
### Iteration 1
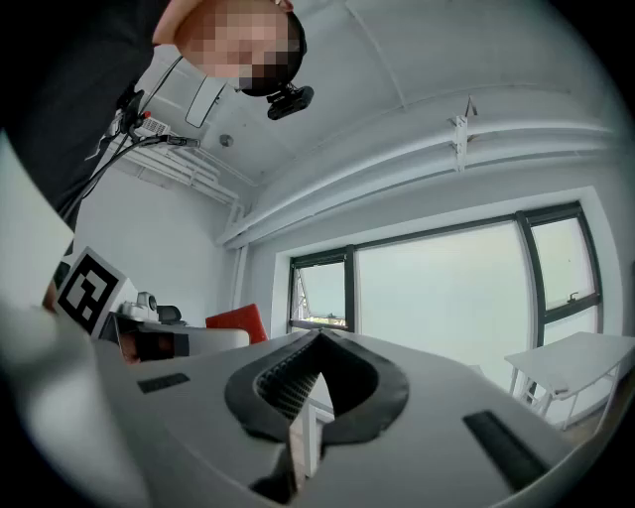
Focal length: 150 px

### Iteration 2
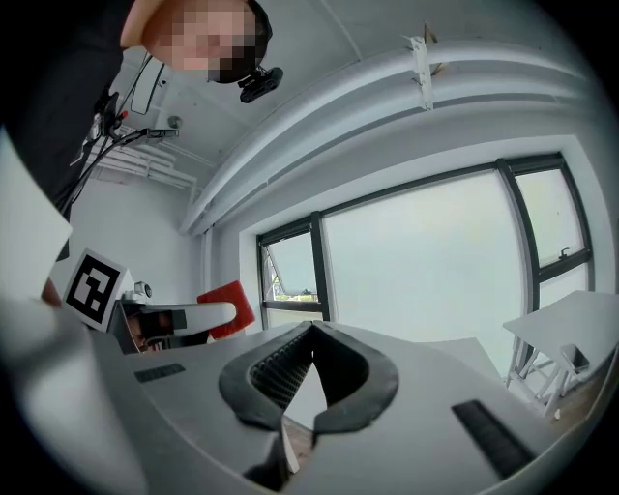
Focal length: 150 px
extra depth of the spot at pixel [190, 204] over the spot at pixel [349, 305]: 0.53 m
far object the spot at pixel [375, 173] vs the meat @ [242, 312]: the spot at pixel [375, 173]
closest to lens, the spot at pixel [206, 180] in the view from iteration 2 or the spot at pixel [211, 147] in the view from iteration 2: the spot at pixel [211, 147] in the view from iteration 2
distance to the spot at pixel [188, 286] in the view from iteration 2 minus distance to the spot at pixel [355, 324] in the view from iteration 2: 0.62 m
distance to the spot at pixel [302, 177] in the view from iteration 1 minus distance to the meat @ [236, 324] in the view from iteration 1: 1.62 m
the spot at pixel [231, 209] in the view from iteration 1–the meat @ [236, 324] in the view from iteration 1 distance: 2.50 m
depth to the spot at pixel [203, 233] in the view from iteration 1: 2.00 m
